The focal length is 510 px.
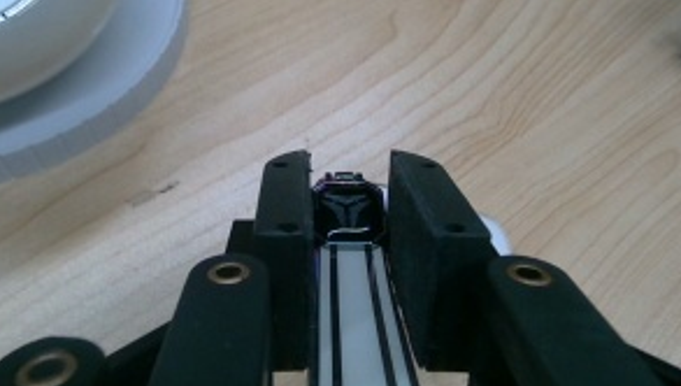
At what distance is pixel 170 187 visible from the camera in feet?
0.590

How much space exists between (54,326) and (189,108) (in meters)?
0.093

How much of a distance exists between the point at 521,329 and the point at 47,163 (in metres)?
0.169

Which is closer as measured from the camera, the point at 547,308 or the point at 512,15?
the point at 547,308

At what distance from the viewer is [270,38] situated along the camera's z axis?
8.75 inches

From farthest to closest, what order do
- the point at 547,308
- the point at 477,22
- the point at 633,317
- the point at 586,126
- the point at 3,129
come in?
the point at 477,22, the point at 586,126, the point at 633,317, the point at 3,129, the point at 547,308

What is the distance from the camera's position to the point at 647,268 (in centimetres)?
20.1

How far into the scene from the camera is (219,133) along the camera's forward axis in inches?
7.66

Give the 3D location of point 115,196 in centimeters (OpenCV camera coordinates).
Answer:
(-8.1, 0.1, 17.4)

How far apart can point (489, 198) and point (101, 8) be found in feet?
0.507

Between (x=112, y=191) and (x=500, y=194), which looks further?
(x=500, y=194)

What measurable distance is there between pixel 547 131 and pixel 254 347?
19.9cm

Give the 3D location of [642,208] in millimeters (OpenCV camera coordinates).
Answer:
(122, 6, 214)

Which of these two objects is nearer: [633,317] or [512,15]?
[633,317]

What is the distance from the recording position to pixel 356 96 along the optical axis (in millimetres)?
216

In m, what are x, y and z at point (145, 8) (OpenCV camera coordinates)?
(-0.081, -0.077, 0.200)

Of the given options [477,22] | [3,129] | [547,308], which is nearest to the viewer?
[547,308]

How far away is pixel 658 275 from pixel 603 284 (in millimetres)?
24

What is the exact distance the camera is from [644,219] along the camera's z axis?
21.2 cm

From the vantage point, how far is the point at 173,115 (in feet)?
0.638

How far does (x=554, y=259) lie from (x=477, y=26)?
12.0cm

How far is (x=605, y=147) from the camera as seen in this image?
22.6 centimetres

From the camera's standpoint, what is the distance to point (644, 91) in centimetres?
24.8
